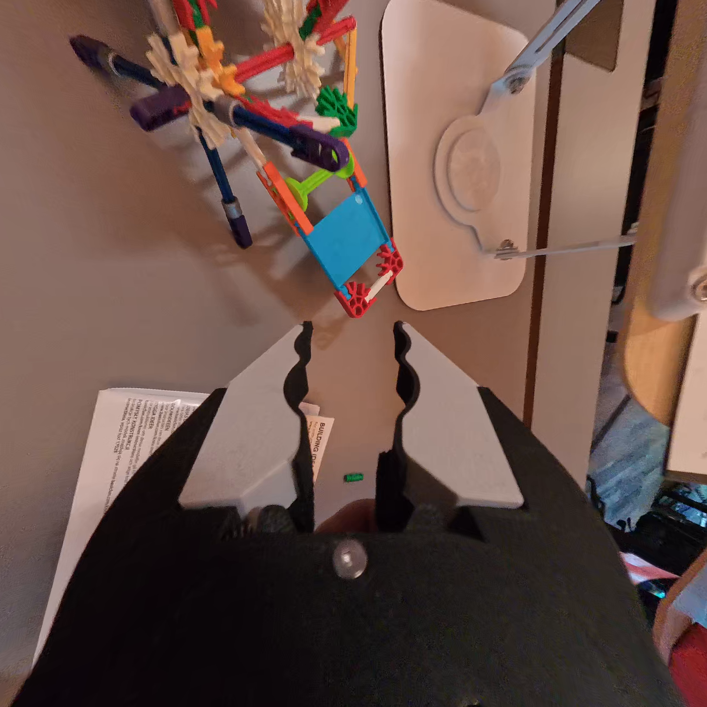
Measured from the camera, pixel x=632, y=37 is 334mm away.
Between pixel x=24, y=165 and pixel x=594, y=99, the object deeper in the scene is pixel x=594, y=99.
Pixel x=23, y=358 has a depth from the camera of 160mm.
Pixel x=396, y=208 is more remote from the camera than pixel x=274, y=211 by 38mm.
